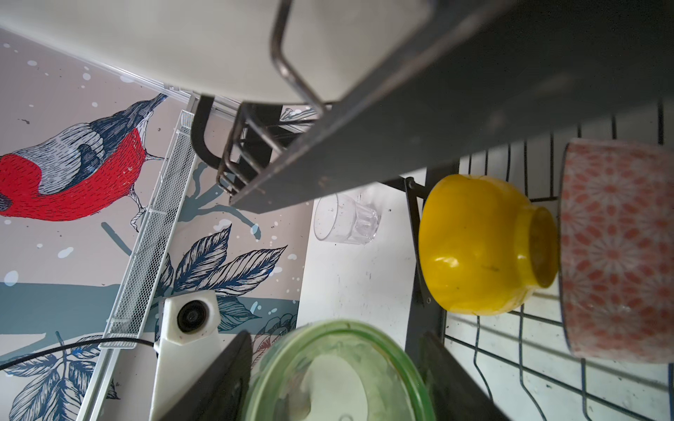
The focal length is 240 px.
If the camera had to face away from the pink-patterned bowl at 616,204, which way would it rotate, right or left? left
If the camera pans left, will the pink-patterned bowl at 616,204 drift toward the middle of the frame? no
